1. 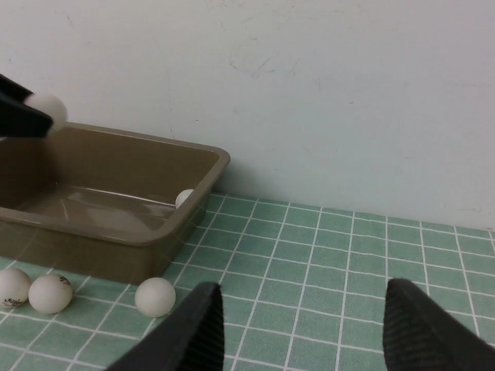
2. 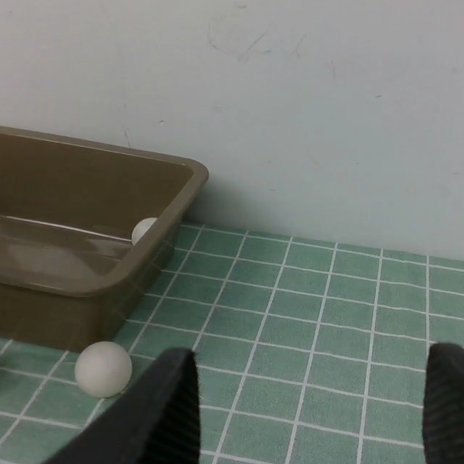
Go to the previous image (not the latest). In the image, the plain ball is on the left.
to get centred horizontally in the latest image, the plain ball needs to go right.
